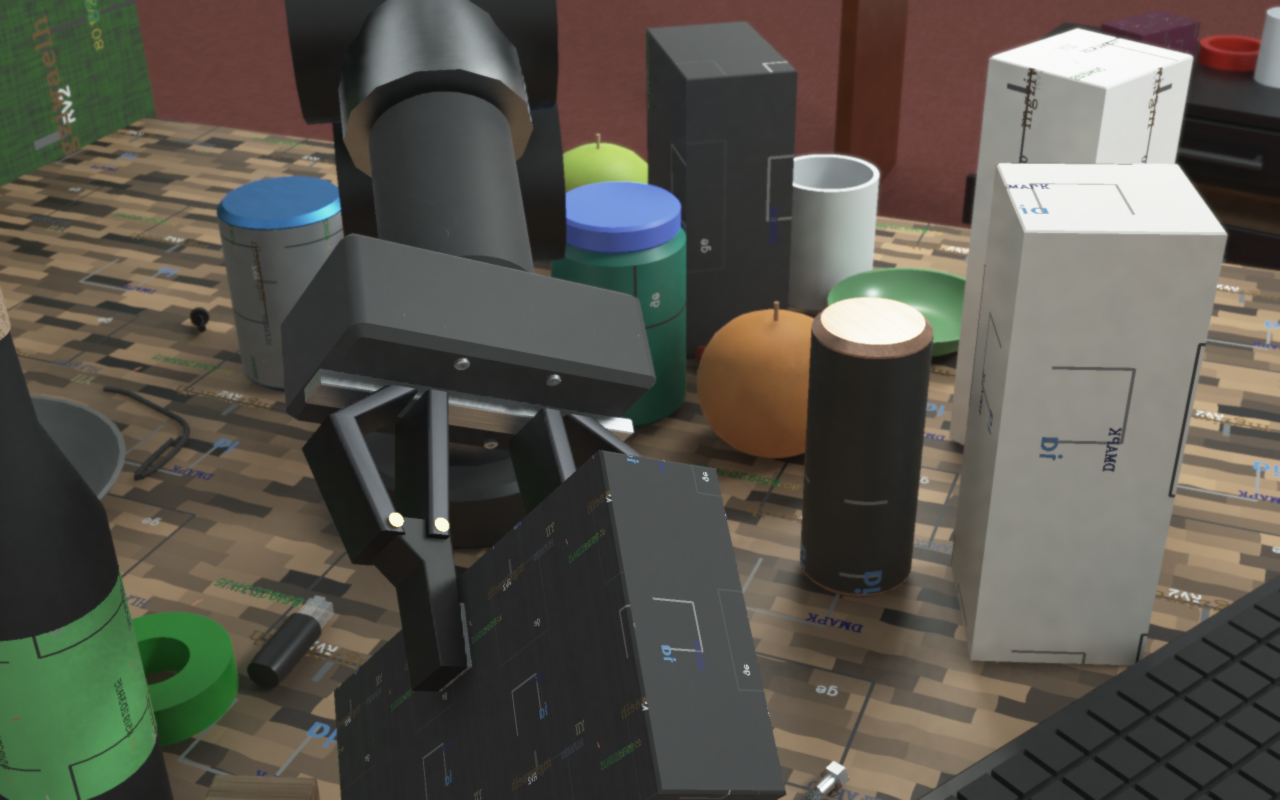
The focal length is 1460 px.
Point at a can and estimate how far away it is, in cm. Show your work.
Position in the image: (864, 444)
Opposite edges: (855, 596), (874, 298)
Size in pixels = √((874 - 855)² + (596 - 298)²) = 299 px
Real size ≈ 13.9 cm
Depth = focal length × real size / size in pixels = 1460 × 13.9 / 299 = 67.9 cm
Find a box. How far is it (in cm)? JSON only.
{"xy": [724, 165], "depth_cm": 83.6}
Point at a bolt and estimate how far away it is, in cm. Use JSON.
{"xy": [199, 318], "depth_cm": 93.3}
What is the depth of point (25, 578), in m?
0.476
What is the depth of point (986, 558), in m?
0.616
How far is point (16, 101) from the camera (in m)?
1.163
